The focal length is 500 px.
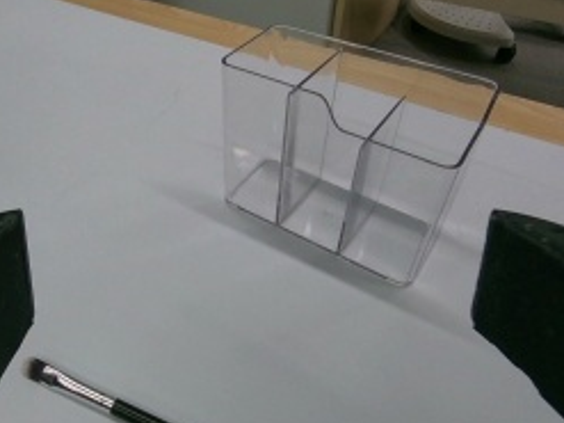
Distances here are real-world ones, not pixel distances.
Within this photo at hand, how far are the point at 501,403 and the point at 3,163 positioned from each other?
1.118 feet

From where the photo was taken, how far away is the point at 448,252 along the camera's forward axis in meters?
0.309

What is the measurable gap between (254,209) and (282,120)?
0.245 feet

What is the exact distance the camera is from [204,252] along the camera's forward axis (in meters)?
0.293

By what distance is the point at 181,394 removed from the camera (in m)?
0.229

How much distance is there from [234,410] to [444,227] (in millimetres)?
175

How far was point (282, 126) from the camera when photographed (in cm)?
26.2

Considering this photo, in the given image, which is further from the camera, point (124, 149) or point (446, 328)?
point (124, 149)

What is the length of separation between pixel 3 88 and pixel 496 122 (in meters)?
0.436

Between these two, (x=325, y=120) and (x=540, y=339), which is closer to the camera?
(x=540, y=339)

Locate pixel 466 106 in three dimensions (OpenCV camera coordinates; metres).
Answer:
(0.092, -0.054, 0.267)

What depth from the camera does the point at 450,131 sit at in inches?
10.99

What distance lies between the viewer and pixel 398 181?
24.6cm

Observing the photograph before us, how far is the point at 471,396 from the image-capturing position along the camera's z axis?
0.244 meters

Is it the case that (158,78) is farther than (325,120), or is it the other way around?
(158,78)

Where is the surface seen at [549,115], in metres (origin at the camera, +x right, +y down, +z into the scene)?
(0.228, -0.084, 0.466)

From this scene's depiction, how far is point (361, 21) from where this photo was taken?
1.714 metres
